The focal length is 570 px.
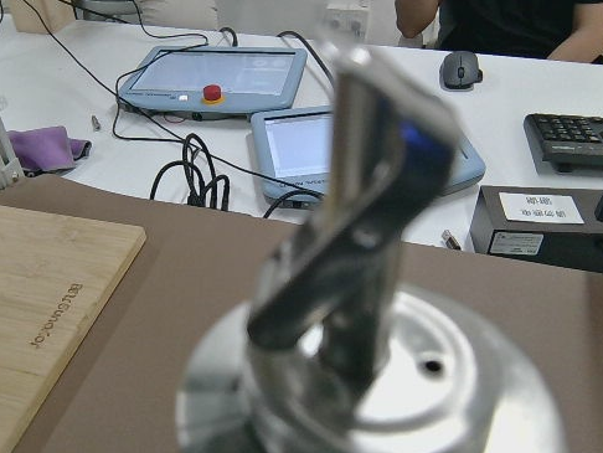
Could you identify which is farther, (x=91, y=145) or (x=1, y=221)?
(x=91, y=145)

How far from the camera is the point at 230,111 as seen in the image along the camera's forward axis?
893 millimetres

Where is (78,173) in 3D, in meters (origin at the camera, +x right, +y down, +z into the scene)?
(-0.323, -0.077, 0.819)

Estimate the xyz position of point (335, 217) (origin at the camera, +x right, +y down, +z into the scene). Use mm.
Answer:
(8, -2, 138)

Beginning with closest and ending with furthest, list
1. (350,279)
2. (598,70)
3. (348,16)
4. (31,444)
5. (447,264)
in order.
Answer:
1. (350,279)
2. (31,444)
3. (447,264)
4. (598,70)
5. (348,16)

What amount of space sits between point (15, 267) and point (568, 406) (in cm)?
46.0

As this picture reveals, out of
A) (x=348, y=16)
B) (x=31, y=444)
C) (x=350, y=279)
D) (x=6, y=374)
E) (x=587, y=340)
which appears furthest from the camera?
(x=348, y=16)

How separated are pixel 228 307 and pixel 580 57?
1.11 metres

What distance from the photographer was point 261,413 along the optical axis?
0.16 meters

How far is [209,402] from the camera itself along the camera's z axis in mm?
174

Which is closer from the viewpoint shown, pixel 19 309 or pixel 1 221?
pixel 19 309

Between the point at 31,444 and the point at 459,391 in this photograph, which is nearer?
the point at 459,391

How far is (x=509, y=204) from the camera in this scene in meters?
0.64

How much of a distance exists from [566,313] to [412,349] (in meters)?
0.36

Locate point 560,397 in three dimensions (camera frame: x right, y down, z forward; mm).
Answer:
(186, 123, 419)

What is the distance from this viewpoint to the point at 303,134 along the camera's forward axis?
0.84 metres

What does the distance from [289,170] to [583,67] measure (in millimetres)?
629

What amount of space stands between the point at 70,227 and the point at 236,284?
17.4cm

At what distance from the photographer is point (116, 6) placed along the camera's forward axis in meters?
1.52

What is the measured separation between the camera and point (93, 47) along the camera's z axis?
1162 millimetres

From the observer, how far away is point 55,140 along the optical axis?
2.632 ft

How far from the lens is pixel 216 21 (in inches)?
54.06

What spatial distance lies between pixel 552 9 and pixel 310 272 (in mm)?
1363
